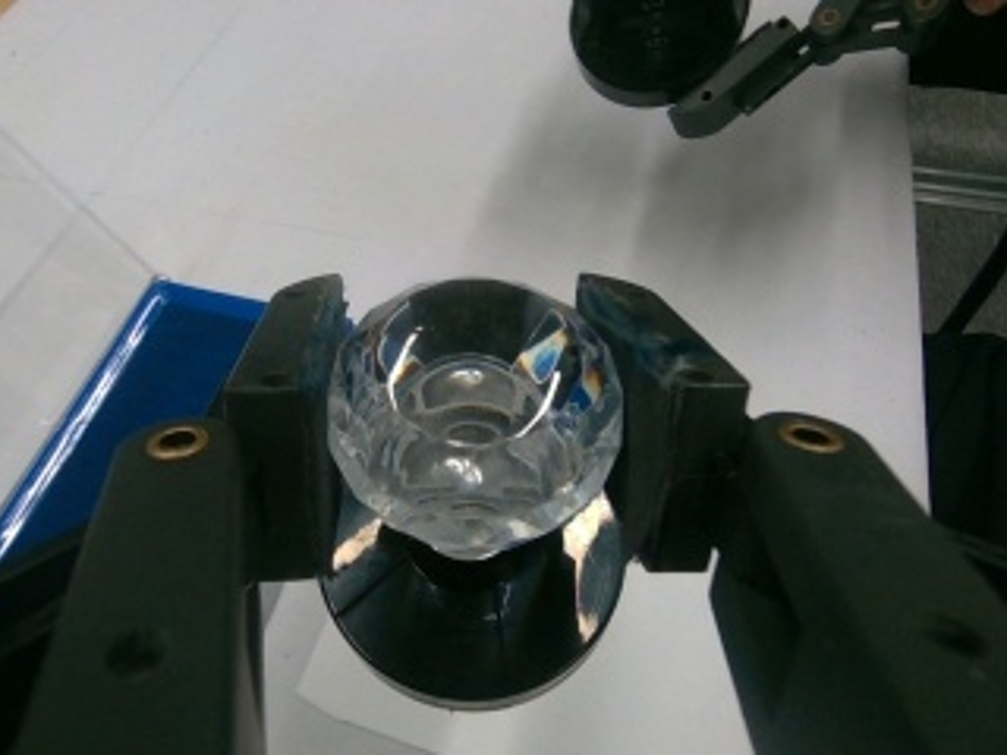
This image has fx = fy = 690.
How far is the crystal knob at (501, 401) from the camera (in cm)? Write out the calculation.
Actual size ≈ 4.0 cm
Endpoints: (342, 468), (609, 357)
Apparent size = √((609 − 342)² + (468 − 357)²) = 289 px
Distance from the camera = focal length × actual size / apparent size = 690 × 4.0 / 289 = 9.6 cm
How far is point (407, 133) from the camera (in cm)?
31.8
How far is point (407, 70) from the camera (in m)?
0.345
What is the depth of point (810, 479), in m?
0.070
